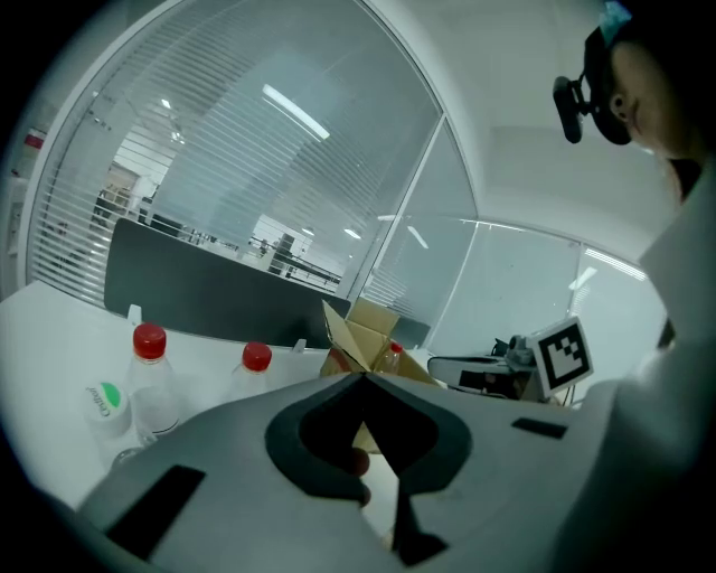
[INFO] range to the point at (x=489, y=388): 148 millimeters
[INFO] the point at (x=431, y=254) farther than the point at (x=280, y=375) by: 745 millimeters
[INFO] the point at (x=280, y=375) ↔ the point at (x=382, y=200) distance: 800 millimeters
